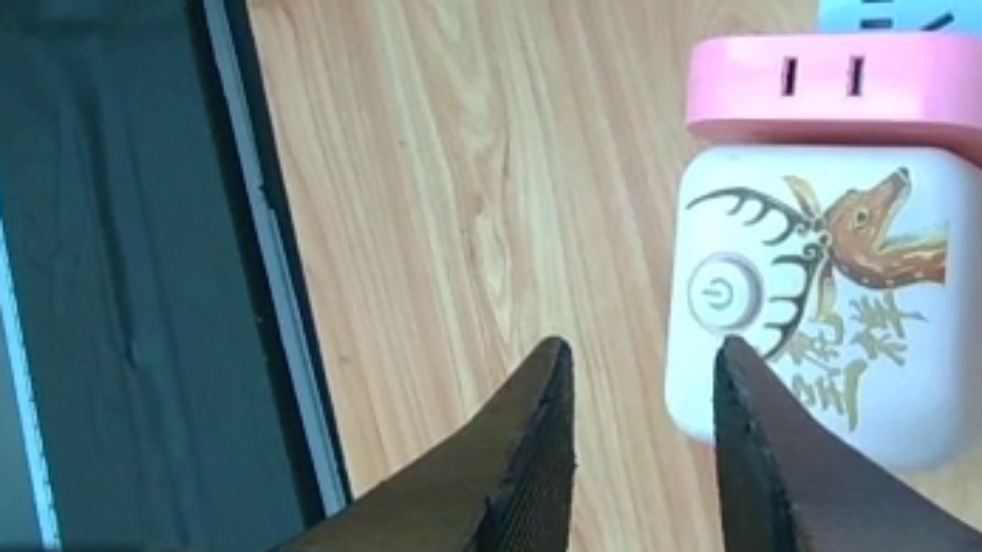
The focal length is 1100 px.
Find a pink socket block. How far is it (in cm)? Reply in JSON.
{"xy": [957, 92], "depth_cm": 18.9}
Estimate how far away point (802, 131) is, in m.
0.204
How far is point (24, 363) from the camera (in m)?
0.422
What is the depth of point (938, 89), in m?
0.189
